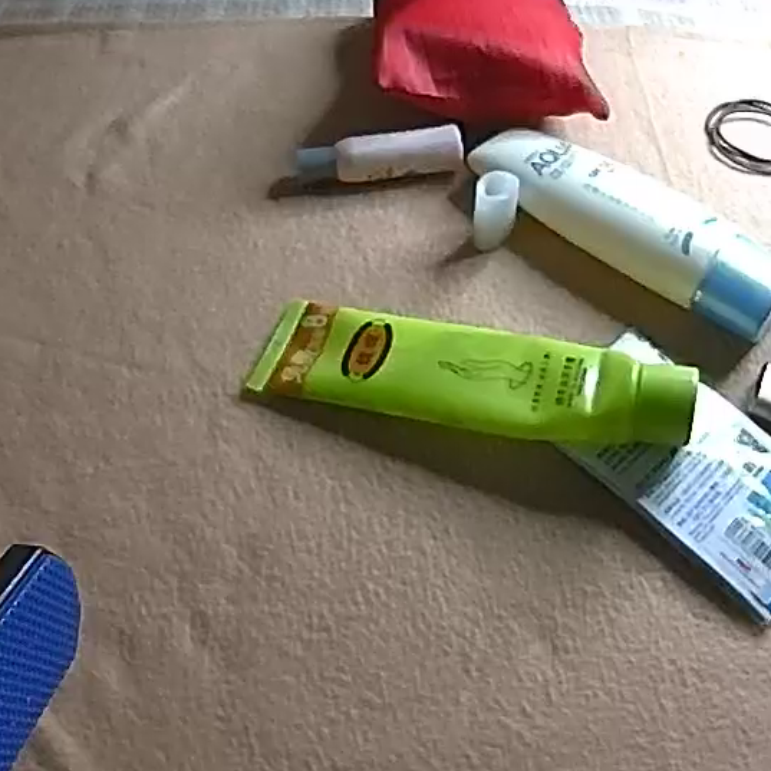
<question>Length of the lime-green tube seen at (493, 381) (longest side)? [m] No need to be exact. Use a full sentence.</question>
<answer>The length of the lime-green tube seen at (493, 381) is about 0.16 meters.</answer>
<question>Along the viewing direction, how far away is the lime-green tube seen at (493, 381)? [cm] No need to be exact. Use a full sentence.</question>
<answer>In this image, the depth of the lime-green tube seen at (493, 381) is roughly 30 centimeters.</answer>
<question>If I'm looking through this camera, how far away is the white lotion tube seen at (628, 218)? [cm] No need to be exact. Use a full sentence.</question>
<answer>In this image, the depth of the white lotion tube seen at (628, 218) is roughly 34 centimeters.</answer>
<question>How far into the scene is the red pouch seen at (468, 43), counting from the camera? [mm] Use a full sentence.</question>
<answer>The z-distance from the camera to the red pouch seen at (468, 43) is 378 millimeters.</answer>
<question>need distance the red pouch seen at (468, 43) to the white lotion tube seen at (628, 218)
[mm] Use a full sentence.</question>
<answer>The distance separating the red pouch seen at (468, 43) and the white lotion tube seen at (628, 218) is roughly 108 millimeters.</answer>
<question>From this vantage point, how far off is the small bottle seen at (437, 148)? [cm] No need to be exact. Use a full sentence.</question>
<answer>From the lens, the small bottle seen at (437, 148) is about 38 centimeters away.</answer>
